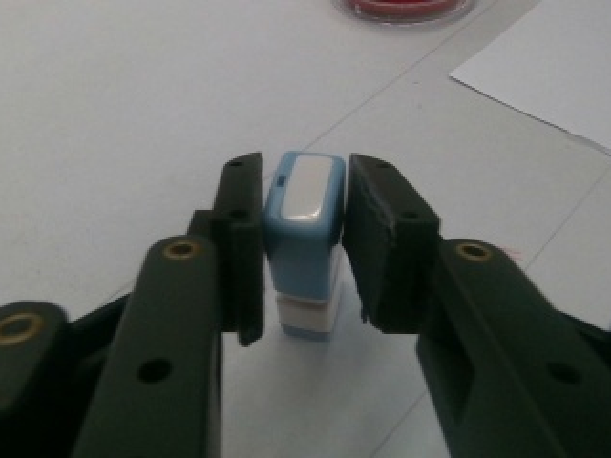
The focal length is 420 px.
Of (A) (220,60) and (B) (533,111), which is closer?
(B) (533,111)

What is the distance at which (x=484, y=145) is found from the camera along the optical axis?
6.69 inches

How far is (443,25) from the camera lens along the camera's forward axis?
0.714 feet

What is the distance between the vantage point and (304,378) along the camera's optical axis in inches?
4.77

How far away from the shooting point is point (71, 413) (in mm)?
55

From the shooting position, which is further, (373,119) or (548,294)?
(373,119)

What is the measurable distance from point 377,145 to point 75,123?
0.454ft

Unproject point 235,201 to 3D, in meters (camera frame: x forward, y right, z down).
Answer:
(0.085, -0.015, -0.006)

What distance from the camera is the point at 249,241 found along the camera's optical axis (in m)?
0.078

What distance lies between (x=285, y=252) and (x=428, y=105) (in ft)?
0.402

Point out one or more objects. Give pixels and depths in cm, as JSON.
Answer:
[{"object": "small blue-and-white stamp", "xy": [306, 237], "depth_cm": 9.0}]

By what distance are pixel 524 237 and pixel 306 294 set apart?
0.087 meters

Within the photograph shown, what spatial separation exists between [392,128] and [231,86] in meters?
0.079

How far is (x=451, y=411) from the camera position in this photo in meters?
0.068

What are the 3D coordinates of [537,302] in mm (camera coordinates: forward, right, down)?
(64, 34, 11)

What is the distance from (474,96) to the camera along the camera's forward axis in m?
0.187

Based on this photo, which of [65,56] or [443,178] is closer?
[443,178]

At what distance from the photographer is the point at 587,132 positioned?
17.2 centimetres
